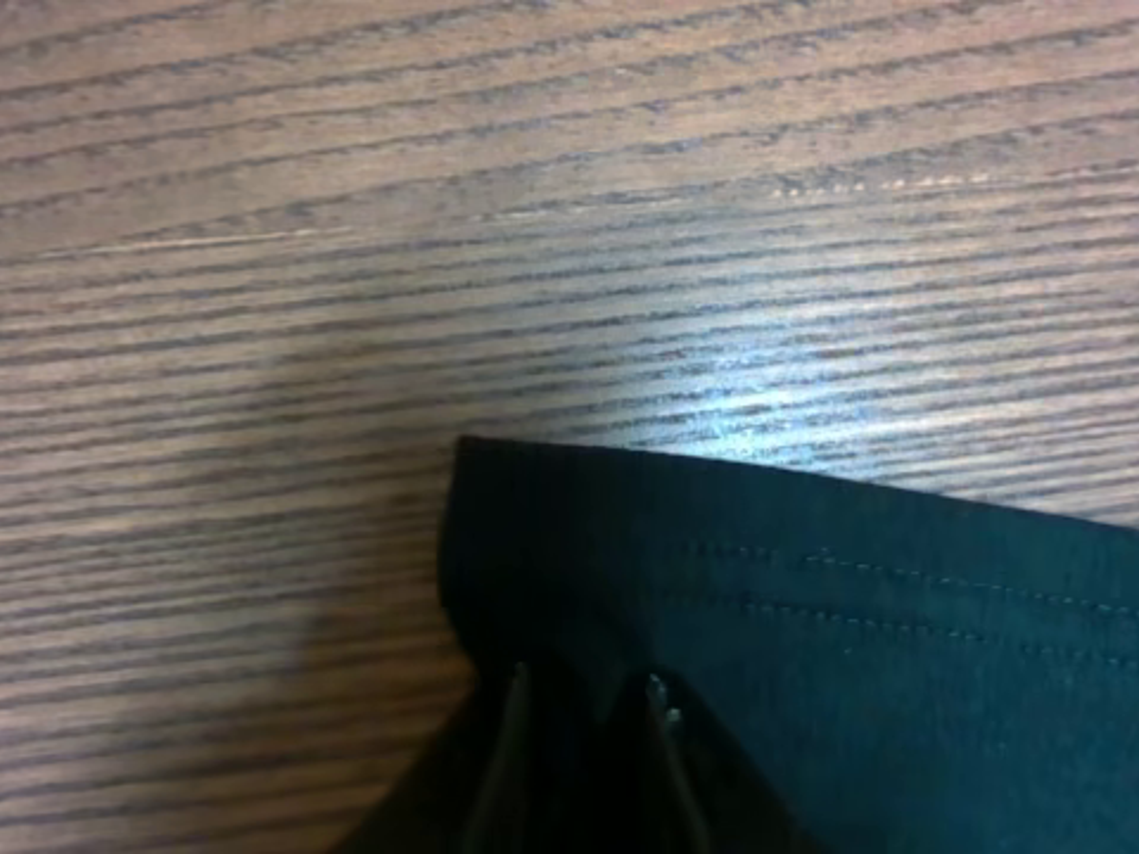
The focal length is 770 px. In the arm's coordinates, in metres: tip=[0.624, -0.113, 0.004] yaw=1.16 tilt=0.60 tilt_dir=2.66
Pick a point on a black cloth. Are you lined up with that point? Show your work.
Black cloth: at (997, 679)
Where the gripper would land, going straight down: (583, 699)
Error right in the picture: about 0.055 m
Error up in the picture: about 0.002 m
Picture right, in the arm's axes = (cos(yaw), sin(yaw)) = (cos(1.16), sin(1.16)) = (0.399, 0.917)
Picture up, in the arm's axes = (-sin(yaw), cos(yaw)) = (-0.917, 0.399)
Move = error right * picture right + error up * picture up = 0.055 * (0.399, 0.917) + 0.002 * (-0.917, 0.399) = (0.020, 0.051) m
Goal = tip + move = (0.624, -0.113) + (0.020, 0.051) = (0.644, -0.062) m
Distance to move = sqrt(0.020^2 + 0.051^2) = 0.055 m
Lined up (within 0.02 m)? 0.055 >= 0.02, so no
